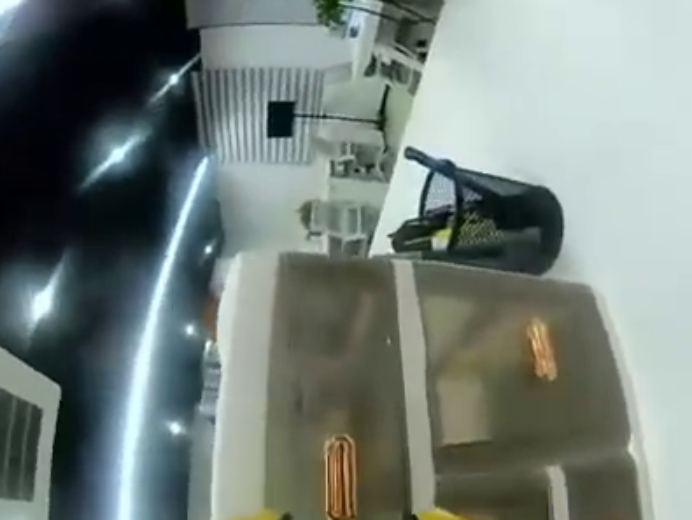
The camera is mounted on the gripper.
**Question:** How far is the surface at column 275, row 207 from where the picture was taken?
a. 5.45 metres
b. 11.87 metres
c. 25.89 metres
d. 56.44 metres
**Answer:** a

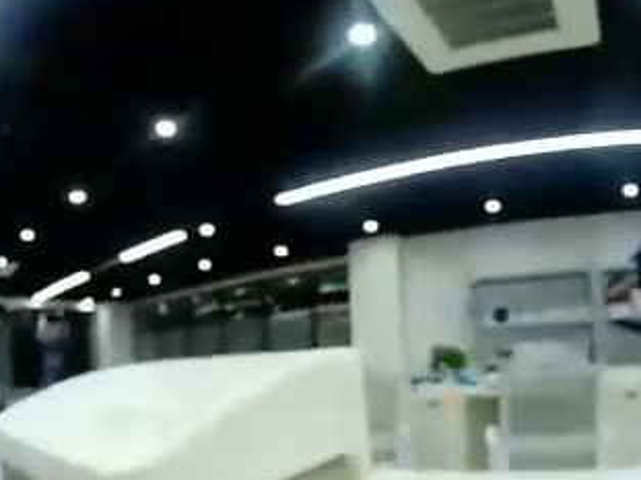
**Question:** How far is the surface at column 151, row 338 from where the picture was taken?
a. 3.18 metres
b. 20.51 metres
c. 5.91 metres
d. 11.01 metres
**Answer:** c

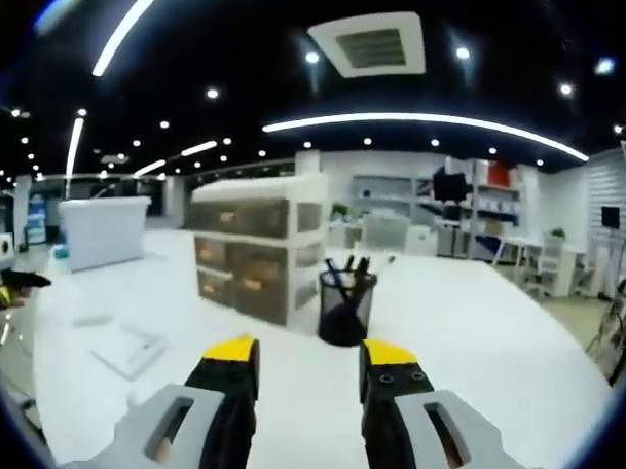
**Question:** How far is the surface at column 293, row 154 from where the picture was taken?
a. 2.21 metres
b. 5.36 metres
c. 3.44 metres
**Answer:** b

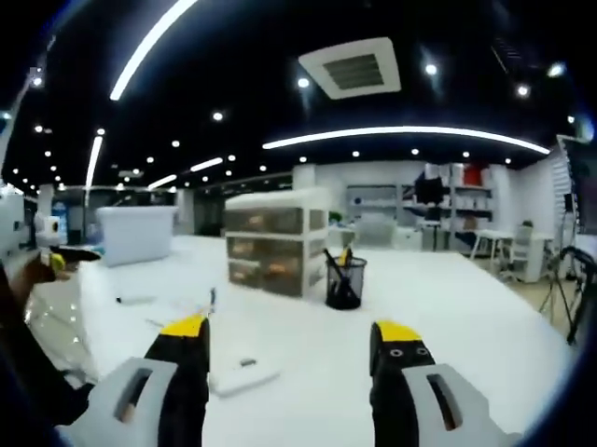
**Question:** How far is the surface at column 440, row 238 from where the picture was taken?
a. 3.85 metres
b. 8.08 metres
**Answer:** a

